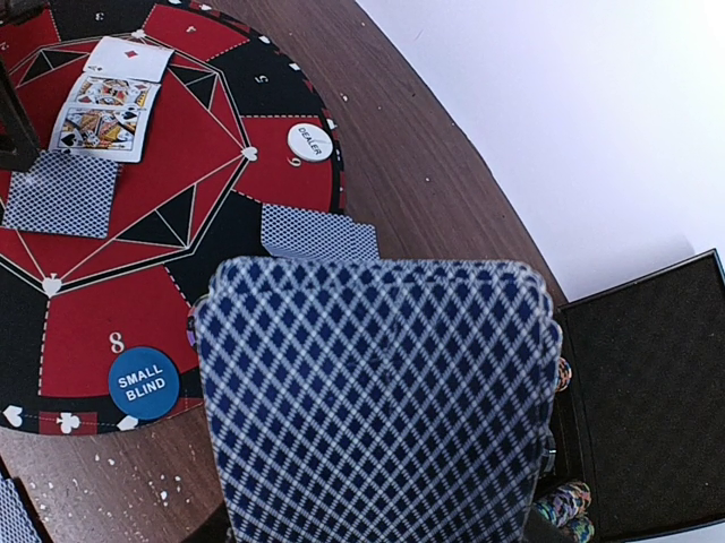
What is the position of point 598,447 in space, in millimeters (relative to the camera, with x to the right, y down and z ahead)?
(259, 201, 345)

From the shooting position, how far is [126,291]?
232mm

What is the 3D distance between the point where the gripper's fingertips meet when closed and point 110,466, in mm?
203

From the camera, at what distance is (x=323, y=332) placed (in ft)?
0.190

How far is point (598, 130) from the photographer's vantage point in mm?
400

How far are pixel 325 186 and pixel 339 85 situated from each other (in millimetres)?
165

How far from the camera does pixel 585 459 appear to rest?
34.3cm

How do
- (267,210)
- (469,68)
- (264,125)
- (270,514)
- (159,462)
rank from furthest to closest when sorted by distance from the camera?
(469,68)
(264,125)
(267,210)
(159,462)
(270,514)

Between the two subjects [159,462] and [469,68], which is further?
[469,68]

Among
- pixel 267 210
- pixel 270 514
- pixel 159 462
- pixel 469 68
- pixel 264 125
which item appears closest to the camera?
pixel 270 514

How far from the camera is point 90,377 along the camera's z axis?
0.649ft

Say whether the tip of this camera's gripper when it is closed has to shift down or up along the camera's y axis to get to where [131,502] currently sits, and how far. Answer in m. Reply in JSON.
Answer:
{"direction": "down", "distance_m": 0.095}

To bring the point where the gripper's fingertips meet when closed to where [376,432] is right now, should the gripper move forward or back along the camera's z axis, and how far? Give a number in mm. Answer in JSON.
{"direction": "back", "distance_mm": 33}

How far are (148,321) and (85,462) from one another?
107 millimetres

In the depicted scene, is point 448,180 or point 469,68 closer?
point 448,180

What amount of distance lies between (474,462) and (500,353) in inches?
0.77

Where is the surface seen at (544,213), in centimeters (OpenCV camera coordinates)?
(24.5, -7.6, 49.2)

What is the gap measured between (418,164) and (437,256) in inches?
4.74

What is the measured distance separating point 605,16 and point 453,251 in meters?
0.355

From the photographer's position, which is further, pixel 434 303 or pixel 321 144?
pixel 321 144

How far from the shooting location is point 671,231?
14.58 inches

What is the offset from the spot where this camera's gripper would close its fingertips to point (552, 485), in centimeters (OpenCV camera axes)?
(19.1, 17.3, 23.3)

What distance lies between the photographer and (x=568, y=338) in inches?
15.46

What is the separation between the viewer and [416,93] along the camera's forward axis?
51.0cm

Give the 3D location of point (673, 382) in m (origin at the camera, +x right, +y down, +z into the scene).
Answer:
(0.325, 0.123, 0.307)

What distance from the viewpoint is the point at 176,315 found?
9.63 inches

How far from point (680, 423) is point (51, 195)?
0.614m
